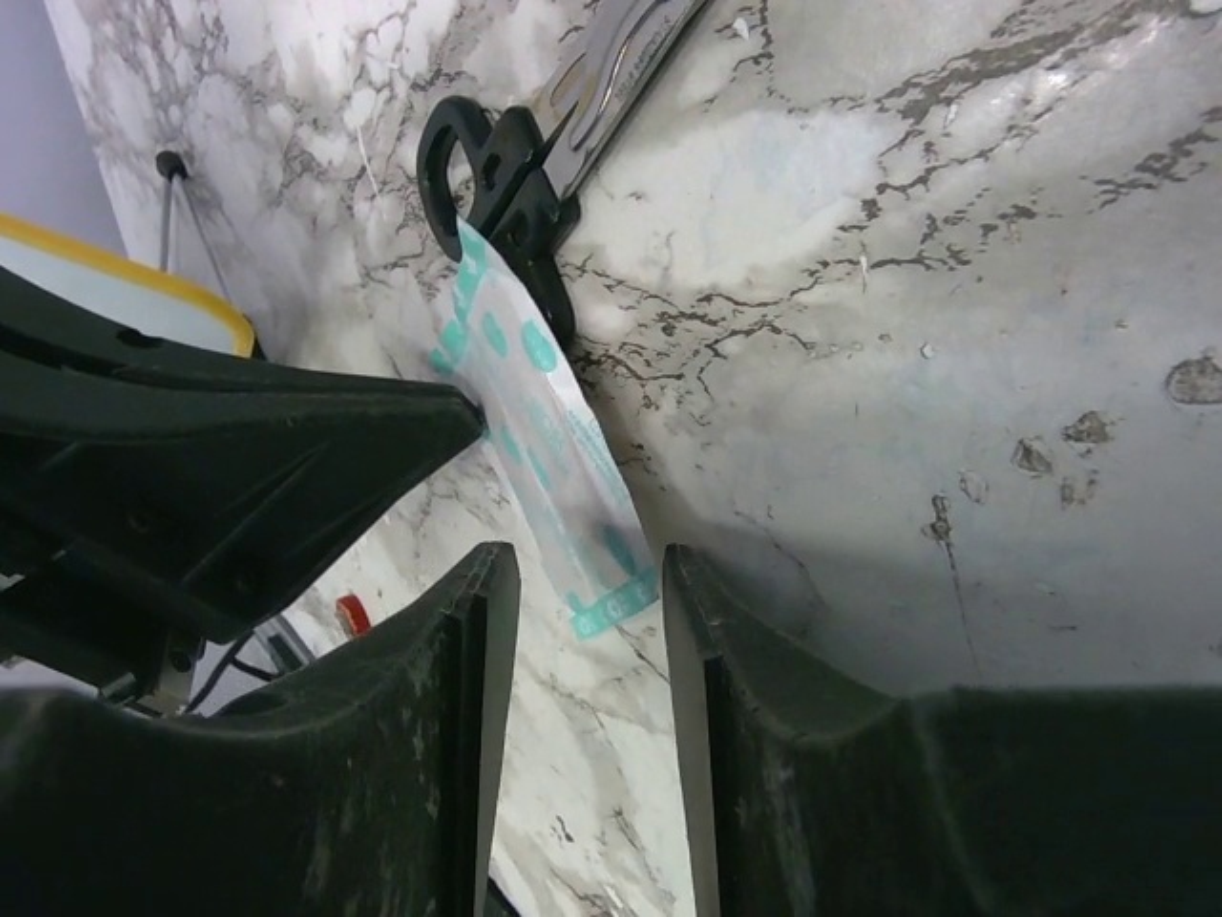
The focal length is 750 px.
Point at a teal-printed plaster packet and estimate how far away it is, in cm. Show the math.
Location: (499, 348)
Opposite edges: (456, 281), (633, 613)
Span in pixels = √((633 - 456)² + (613 - 281)²) = 376 px
True span ≈ 8.7 cm
Distance = focal length × true span / span in pixels = 750 × 8.7 / 376 = 17.4 cm
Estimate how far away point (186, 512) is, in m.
0.177
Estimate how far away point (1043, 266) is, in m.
0.082
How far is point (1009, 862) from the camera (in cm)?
2.9
